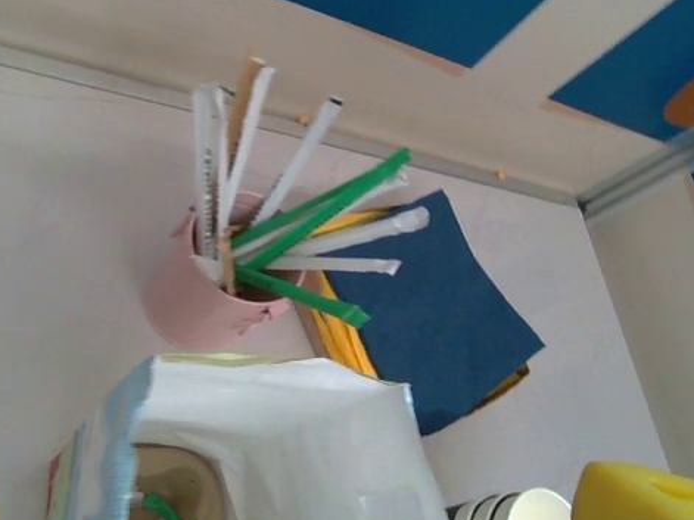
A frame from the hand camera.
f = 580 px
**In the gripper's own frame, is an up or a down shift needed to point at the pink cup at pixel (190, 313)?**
Down.

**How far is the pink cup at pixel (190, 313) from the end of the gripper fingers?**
34.6 cm.

